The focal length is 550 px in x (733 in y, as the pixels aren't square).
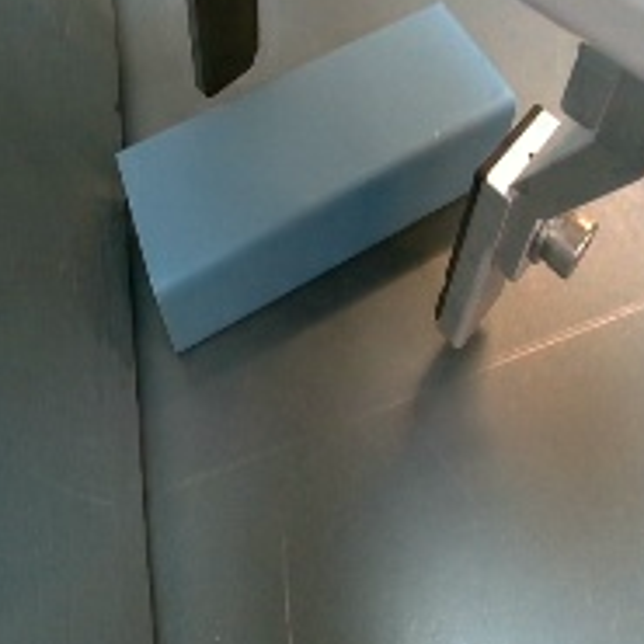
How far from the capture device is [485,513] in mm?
125

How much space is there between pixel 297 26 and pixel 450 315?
4.47 inches

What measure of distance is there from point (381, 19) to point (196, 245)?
0.109m

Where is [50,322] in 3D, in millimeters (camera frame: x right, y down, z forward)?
(-60, 0, 118)

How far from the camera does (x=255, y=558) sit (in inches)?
4.79

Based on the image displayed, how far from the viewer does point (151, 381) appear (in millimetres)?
139

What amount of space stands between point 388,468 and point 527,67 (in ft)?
0.384

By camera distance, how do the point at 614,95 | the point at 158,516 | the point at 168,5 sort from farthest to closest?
the point at 168,5
the point at 158,516
the point at 614,95

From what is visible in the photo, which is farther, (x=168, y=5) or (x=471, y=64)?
(x=168, y=5)

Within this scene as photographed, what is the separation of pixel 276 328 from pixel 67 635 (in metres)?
0.071

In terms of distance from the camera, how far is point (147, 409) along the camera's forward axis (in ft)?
0.446

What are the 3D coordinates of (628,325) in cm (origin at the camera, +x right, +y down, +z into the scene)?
(7.8, 0.1, 14.3)

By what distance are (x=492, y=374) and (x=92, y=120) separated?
4.89 inches

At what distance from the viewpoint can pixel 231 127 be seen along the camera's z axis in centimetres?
14.2

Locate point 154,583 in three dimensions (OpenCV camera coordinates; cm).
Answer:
(-3.7, 4.3, 12.0)

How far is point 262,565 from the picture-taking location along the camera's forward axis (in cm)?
12.1

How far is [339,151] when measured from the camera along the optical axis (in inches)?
5.42

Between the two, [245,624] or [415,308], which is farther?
[415,308]

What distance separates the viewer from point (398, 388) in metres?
0.137

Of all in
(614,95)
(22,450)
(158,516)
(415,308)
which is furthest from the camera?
(415,308)

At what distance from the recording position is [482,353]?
0.461 feet

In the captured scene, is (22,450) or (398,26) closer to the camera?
(22,450)

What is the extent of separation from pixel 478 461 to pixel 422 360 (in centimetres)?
2.3
